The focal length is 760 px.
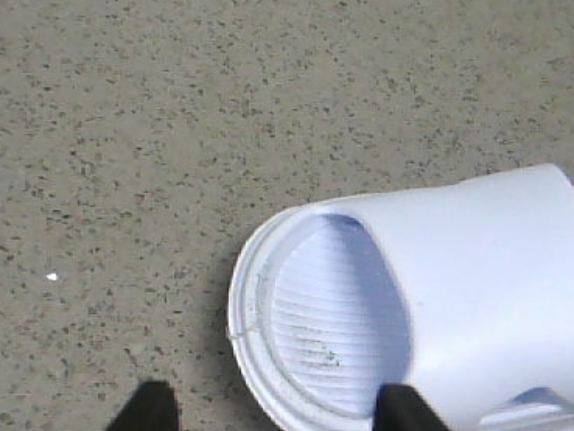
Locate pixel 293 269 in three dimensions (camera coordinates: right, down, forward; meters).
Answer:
(0.002, 0.018, 0.250)

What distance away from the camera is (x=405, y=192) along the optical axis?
0.271 metres

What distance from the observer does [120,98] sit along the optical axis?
301 mm

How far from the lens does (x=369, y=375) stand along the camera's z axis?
239mm

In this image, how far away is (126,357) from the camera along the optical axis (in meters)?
0.240

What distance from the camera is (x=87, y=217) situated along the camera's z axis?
0.264 meters

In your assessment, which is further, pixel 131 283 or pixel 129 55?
pixel 129 55

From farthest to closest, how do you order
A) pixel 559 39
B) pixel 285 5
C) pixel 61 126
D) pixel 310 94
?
1. pixel 559 39
2. pixel 285 5
3. pixel 310 94
4. pixel 61 126

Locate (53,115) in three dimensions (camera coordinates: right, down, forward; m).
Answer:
(-0.086, -0.037, 0.284)

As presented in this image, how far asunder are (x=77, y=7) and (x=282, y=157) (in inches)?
4.23

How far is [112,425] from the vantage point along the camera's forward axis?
94 mm

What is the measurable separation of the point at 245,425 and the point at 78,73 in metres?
0.152

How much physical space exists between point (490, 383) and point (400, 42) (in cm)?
20.6

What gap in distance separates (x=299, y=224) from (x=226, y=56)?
0.361 ft

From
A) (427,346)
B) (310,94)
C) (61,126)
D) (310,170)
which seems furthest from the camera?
(310,94)

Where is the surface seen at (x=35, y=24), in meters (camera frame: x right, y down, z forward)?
(-0.101, -0.077, 0.308)

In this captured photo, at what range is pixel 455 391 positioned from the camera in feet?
0.741

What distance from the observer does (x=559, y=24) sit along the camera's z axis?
0.446 m

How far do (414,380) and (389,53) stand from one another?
7.85 inches

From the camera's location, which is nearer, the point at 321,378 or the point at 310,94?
the point at 321,378

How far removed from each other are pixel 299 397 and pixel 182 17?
0.190m

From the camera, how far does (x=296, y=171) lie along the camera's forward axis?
1.015ft
